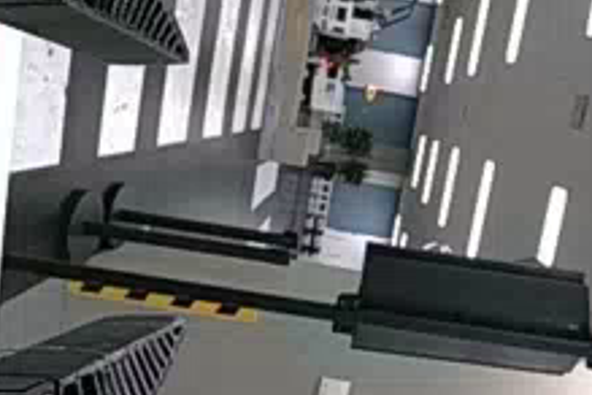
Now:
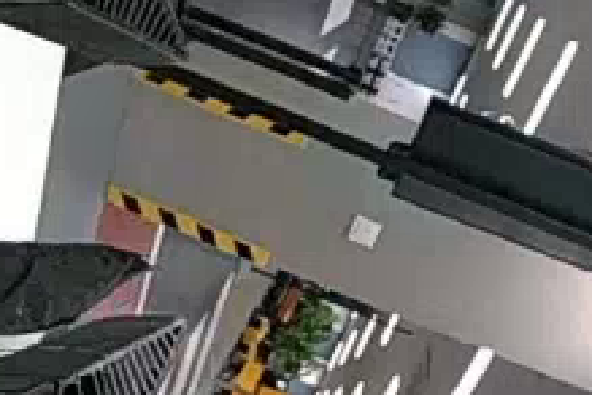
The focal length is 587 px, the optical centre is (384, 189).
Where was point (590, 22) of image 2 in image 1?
[499, 142]
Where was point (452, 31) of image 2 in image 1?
[377, 177]
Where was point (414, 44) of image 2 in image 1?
[344, 198]
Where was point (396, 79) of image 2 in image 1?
[334, 234]
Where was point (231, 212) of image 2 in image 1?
out of view
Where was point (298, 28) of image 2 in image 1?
[227, 207]
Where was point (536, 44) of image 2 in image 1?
[457, 172]
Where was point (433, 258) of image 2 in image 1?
out of view
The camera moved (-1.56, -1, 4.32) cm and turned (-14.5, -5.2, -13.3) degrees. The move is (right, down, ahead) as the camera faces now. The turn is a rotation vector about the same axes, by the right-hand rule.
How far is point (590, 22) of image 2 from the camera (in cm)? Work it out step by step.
Same point in image 1: (499, 142)
Lens distortion: small
Corrected for the turn = (499, 142) rotated by (14.5, 5.2, 13.3) degrees = (589, 21)
Shift in x = 589 - 590 = -1 px, too small to triangulate
Depth by eye: about 616.8 cm
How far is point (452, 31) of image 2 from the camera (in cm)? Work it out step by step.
Same point in image 1: (377, 177)
Lens distortion: small
Corrected for the turn = (377, 177) rotated by (14.5, 5.2, 13.3) degrees = (452, 30)
Shift in y = 30 - 31 = -1 px, too small to triangulate
Depth by eye: about 1316.0 cm
